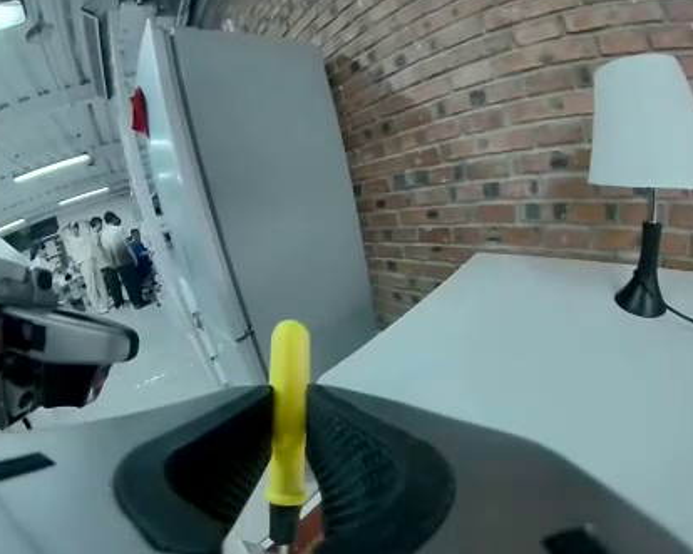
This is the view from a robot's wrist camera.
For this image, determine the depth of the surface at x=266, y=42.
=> 55.7 cm
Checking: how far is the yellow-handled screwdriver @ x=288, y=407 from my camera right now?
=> 10.9 cm
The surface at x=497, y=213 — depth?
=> 64.4 cm
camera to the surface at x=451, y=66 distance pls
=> 54.5 cm
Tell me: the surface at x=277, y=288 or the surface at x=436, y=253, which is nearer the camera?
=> the surface at x=277, y=288
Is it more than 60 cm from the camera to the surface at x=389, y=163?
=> yes
